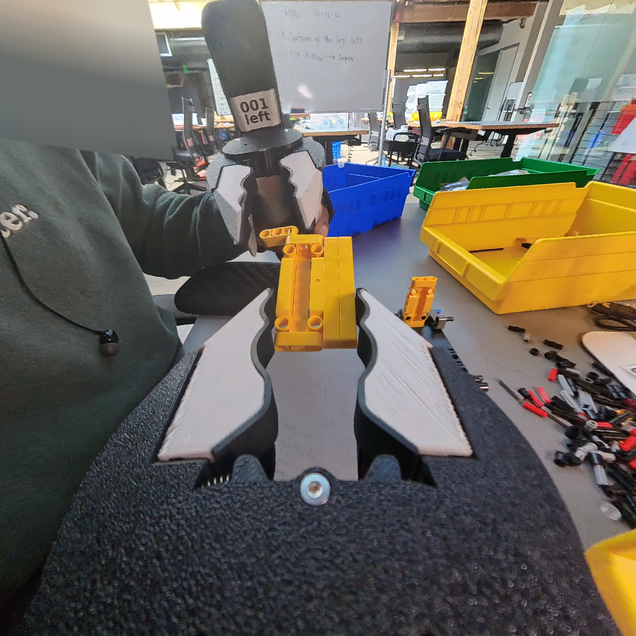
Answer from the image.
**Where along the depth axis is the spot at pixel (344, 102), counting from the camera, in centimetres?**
208.8

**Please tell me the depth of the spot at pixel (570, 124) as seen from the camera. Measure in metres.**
4.163

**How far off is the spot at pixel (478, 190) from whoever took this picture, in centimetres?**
43.3

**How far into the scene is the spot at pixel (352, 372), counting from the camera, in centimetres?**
26.7

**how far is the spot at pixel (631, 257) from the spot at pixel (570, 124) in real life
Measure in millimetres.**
6050

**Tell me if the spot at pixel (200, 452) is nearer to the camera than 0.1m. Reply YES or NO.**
YES

